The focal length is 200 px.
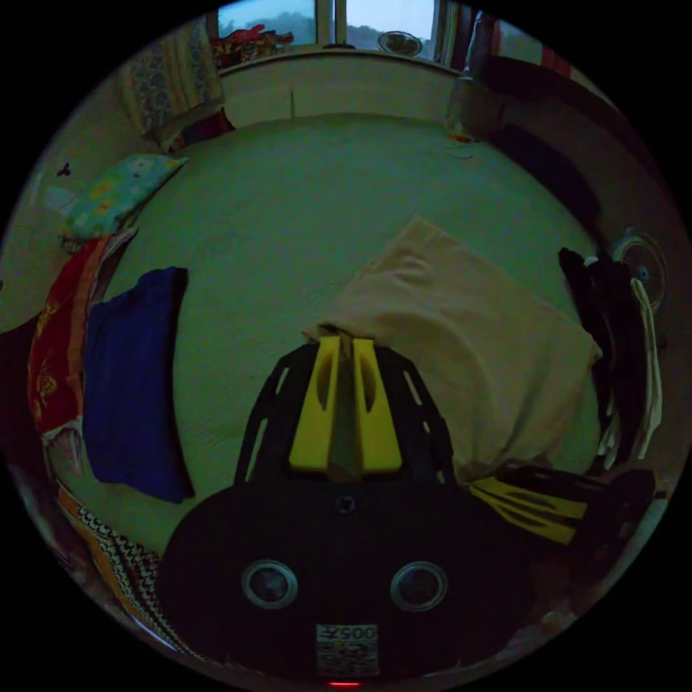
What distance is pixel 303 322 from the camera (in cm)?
35.0

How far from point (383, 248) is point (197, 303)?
0.423 m

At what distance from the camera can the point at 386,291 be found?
359 millimetres

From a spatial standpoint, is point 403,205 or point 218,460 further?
point 403,205

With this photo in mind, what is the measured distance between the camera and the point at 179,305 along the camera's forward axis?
0.355m

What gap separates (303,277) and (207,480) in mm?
427

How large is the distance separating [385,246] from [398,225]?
8.9 cm

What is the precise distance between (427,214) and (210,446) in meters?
0.725

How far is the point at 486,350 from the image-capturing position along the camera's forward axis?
33.2 cm

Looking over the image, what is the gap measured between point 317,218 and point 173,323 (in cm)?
41.2

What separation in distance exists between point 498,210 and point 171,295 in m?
1.011

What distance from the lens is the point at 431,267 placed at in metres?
0.384

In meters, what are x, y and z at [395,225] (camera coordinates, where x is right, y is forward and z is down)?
(0.113, 0.429, -0.306)

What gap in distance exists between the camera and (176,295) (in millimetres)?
348

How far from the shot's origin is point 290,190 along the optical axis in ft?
1.570

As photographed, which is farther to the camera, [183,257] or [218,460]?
[183,257]

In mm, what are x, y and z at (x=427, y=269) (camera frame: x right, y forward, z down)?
(164, 382, -171)

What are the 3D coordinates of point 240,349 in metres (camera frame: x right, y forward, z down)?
(-0.195, 0.335, -0.006)

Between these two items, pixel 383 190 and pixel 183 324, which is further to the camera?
pixel 383 190

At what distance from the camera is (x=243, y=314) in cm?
35.4

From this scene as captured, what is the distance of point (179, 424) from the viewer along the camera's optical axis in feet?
0.961
